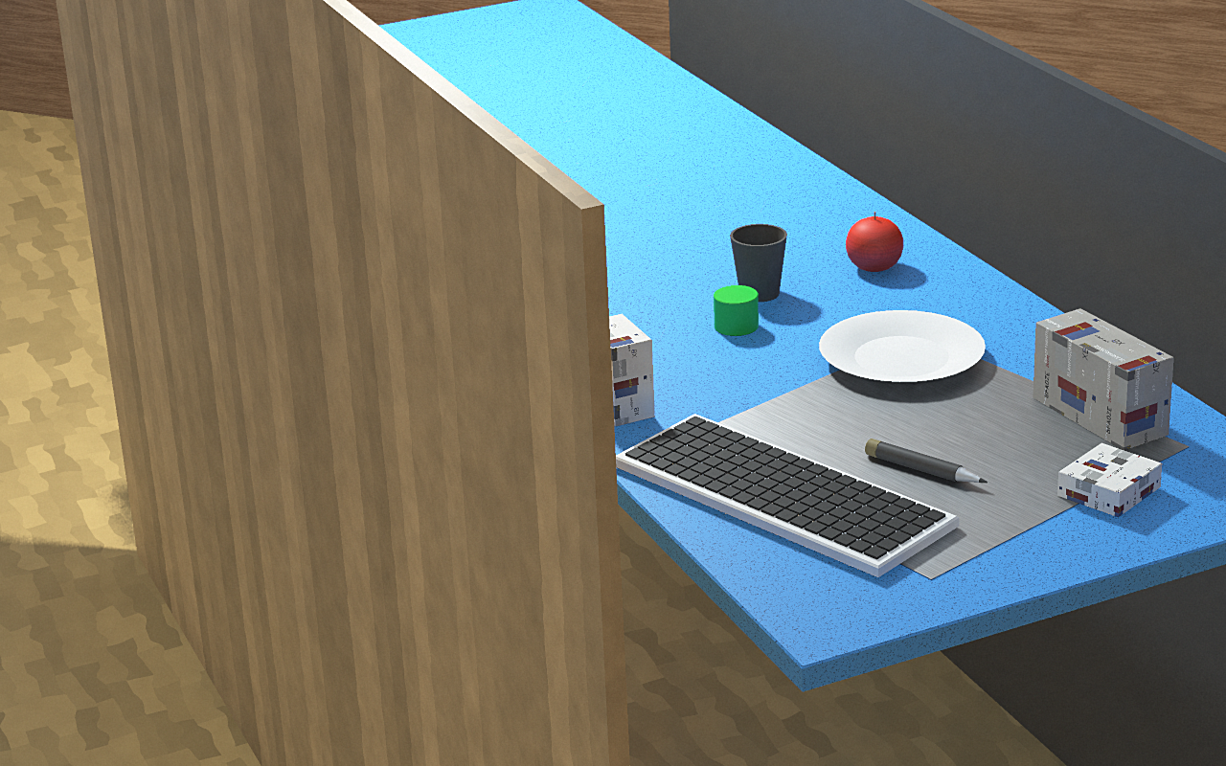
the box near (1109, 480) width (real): 0.09 m
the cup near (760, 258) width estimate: 0.06 m
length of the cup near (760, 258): 0.10 m
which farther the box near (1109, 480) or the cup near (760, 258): The cup
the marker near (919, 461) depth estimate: 2.58 m
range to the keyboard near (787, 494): 2.52 m
